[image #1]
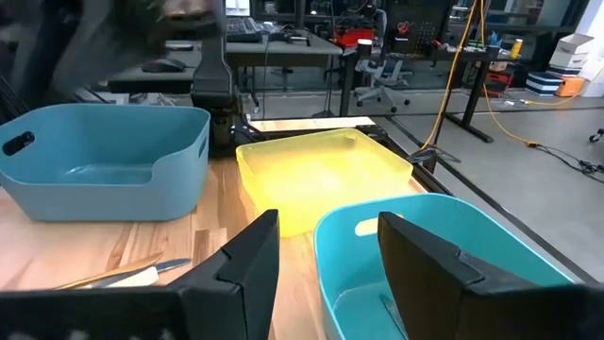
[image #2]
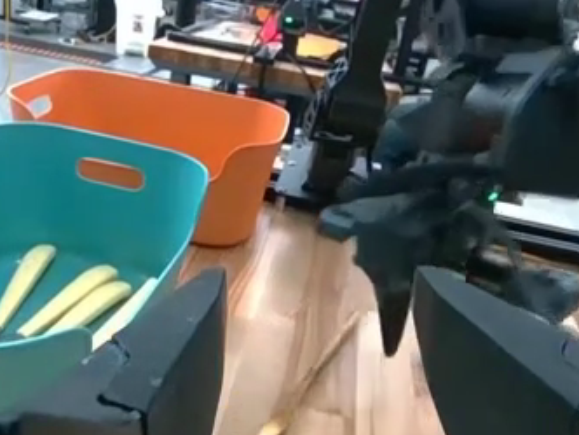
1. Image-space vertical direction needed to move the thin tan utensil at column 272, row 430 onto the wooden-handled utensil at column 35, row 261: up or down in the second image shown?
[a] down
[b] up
[b]
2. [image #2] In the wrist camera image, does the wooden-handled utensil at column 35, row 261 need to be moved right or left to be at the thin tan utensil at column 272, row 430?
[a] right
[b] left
[a]
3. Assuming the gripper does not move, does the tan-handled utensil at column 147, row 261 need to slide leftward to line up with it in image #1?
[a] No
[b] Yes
[a]
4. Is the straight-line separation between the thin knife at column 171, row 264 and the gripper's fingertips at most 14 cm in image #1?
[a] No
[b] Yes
[a]
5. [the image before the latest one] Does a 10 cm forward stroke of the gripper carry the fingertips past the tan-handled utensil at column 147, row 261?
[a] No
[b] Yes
[a]
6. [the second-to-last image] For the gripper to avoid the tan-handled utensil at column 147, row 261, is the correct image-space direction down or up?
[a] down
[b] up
[b]
